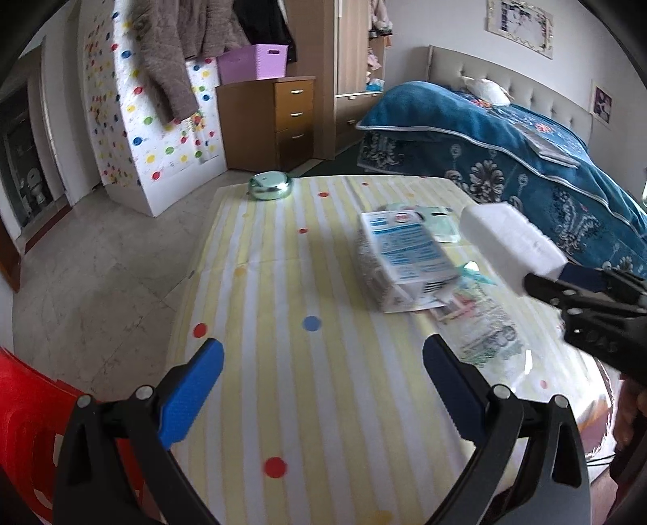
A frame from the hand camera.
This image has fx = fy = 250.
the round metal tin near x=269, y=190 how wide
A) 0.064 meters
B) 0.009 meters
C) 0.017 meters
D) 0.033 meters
A) 0.064 meters
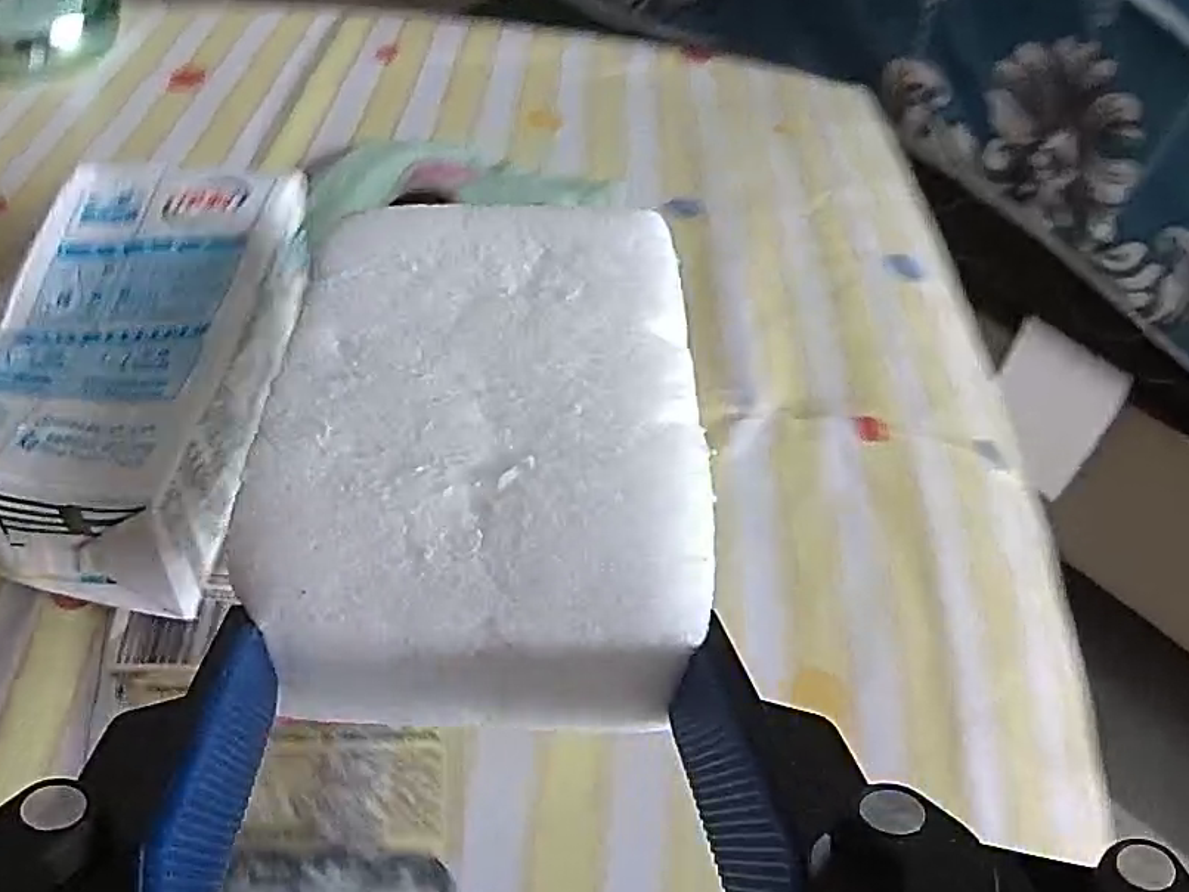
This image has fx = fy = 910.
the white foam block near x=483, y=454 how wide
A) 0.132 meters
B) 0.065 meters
B) 0.065 meters
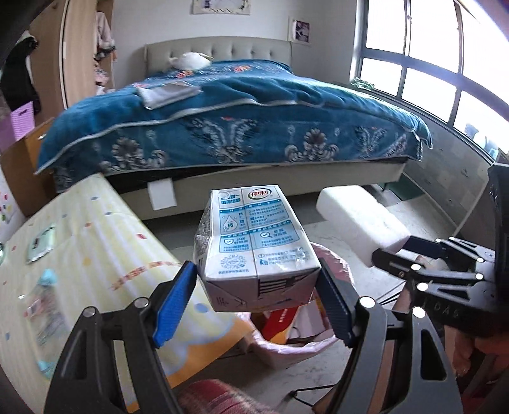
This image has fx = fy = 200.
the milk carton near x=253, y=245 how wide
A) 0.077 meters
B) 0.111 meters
A) 0.077 meters
